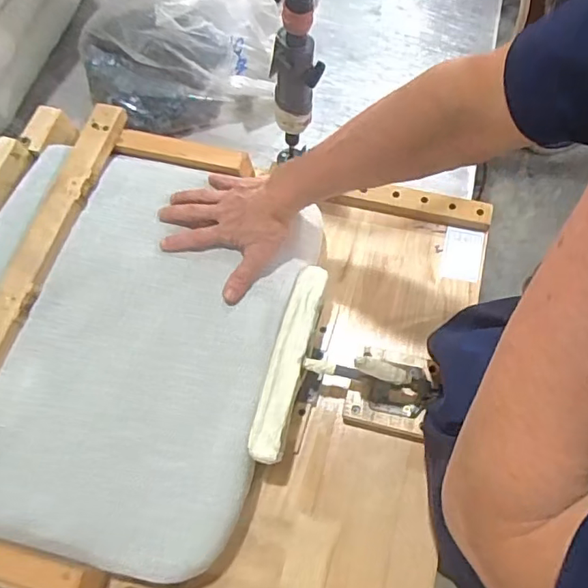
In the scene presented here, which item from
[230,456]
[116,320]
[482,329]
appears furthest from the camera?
[116,320]

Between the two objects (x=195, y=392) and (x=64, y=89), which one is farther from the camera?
(x=64, y=89)

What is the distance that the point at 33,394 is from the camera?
590 millimetres

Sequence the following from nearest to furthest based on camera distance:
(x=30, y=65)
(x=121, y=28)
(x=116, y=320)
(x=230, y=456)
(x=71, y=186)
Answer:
(x=230, y=456), (x=116, y=320), (x=71, y=186), (x=121, y=28), (x=30, y=65)

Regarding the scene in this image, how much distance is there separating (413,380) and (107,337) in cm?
32.6

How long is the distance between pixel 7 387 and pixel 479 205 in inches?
22.25

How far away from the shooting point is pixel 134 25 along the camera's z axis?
0.734 metres

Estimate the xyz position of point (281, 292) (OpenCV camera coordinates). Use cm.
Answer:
(-0.9, -0.2, 59.9)

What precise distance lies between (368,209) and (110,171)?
324mm

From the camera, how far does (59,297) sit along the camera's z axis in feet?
2.073

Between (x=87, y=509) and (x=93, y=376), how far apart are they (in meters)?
0.126

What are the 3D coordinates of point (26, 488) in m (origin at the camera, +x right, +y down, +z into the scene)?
(-0.249, 0.186, 0.565)

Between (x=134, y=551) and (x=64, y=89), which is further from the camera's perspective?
(x=64, y=89)

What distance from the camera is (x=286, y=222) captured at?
0.573 metres

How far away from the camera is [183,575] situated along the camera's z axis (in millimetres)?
527

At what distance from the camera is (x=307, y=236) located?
641 millimetres

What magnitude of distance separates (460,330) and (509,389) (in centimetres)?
31.3

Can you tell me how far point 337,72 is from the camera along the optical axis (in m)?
0.795

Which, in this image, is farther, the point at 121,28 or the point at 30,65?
the point at 30,65

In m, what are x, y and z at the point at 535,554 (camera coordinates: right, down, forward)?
(0.100, 0.107, 0.211)

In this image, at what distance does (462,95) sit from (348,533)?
1.471 feet

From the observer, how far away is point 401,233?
2.249 ft

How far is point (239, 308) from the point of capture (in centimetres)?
60.2
